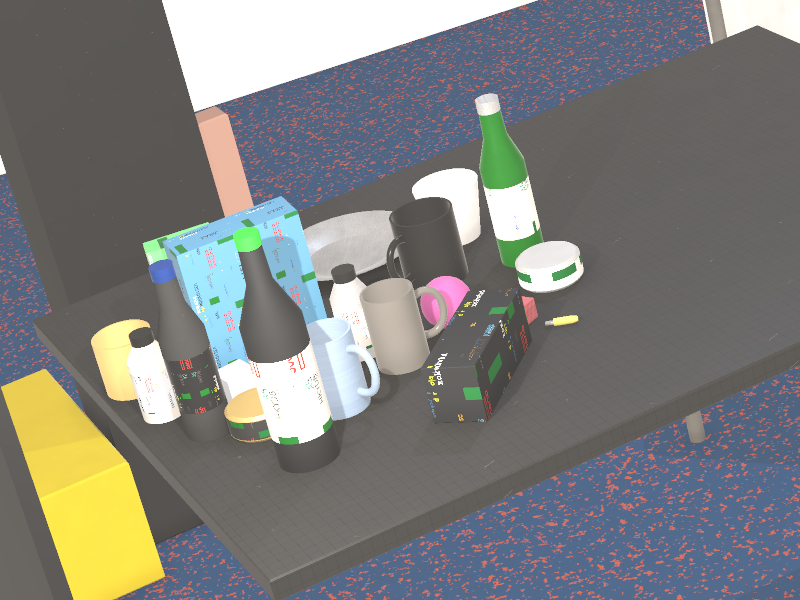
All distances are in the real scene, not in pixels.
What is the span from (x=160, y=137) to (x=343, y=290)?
51.88 inches

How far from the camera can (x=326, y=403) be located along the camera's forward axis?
10.251 ft

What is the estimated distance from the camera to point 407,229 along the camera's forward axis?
11.297ft

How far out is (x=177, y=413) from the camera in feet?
10.93

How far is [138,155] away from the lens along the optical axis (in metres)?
4.55

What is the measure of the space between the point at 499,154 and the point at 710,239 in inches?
11.57

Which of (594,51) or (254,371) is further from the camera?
(594,51)

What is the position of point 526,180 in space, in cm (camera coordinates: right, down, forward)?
(16.4, -15.5, 344.8)

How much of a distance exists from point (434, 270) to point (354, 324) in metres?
0.18

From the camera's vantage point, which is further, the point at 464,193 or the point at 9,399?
the point at 9,399

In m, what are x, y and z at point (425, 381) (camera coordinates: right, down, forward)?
(0.030, 0.096, 3.136)

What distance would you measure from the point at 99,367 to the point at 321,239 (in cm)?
42.9

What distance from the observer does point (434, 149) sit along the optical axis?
6.14m

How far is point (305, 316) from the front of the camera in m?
3.36

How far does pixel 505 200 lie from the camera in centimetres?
344.3

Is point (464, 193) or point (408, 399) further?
point (464, 193)

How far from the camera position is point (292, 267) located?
3.33 m

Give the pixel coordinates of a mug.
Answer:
(399, 324)
